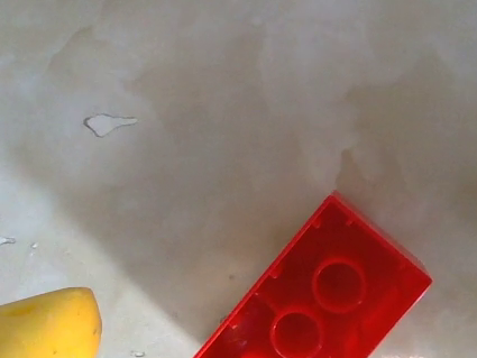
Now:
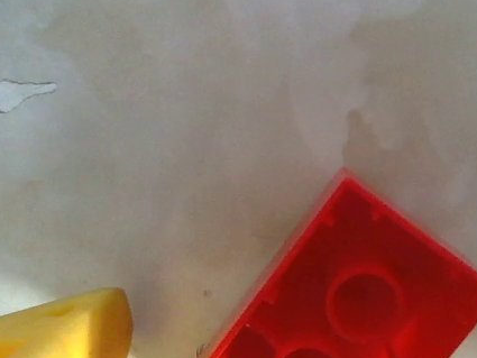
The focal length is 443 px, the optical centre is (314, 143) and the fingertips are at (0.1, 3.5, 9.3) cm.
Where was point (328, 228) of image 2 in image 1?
[315, 229]
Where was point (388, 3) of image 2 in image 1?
[375, 74]
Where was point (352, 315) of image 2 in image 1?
[330, 292]
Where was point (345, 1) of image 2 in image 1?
[343, 71]
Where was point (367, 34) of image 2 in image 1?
[358, 95]
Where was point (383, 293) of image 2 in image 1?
[352, 277]
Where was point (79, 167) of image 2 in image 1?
[147, 179]
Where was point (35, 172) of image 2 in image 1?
[117, 180]
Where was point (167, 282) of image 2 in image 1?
[202, 267]
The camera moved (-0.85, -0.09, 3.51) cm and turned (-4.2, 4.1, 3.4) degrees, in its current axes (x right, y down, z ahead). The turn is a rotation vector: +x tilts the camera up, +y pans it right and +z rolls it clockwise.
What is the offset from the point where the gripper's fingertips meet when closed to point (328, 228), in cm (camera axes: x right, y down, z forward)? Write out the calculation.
Same point in image 1: (315, 229)
Lens distortion: small
Without the rotation = (315, 229) rotated by (4.2, -4.1, -3.4) degrees = (288, 197)
Shift in x = 288 - 328 = -40 px
Pixels from centre = 288 - 314 = -26 px
Depth = (focal length · move right - pixels from centre · move ahead) / shift = (443 · (-0.85) - (-26) · 3.51) / (-40) = (-376.55 - (-91.26)) / (-40) = -285.29 / (-40) = 7.1 cm
Right of the camera = (x - centre x) · depth / focal length = (328 - 314) · 7.1 / 443 = 0.2 cm
Down from the camera = (y - centre y) · depth / focal length = (228 - 143) · 7.1 / 443 = 1.4 cm
Offset = (right, down, depth) - fingertips = (0.2, 1.4, 7.1) - (0.1, 3.5, 9.3) = (0.1, -2.1, -2.2) cm
Between the fingers? no
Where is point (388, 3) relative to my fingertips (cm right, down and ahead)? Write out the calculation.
Same point in image 1: (375, 74)
Lens distortion: small
Without the rotation = (375, 74) rotated by (4.2, -4.1, -3.4) degrees = (338, 38)
Shift in x = 338 - 388 = -50 px
Pixels from centre = 338 - 314 = 24 px
Depth = (focal length · move right - pixels from centre · move ahead) / shift = (443 · (-0.85) - 24 · 3.51) / (-50) = (-376.55 - 84.24) / (-50) = -460.79 / (-50) = 9.2 cm
Right of the camera = (x - centre x) · depth / focal length = (388 - 314) · 9.2 / 443 = 1.5 cm
Down from the camera = (y - centre y) · depth / focal length = (3 - 143) · 9.2 / 443 = -2.9 cm
Offset = (right, down, depth) - fingertips = (1.5, -2.9, 9.2) - (0.1, 3.5, 9.3) = (1.4, -6.4, -0.1) cm
Between the fingers? no
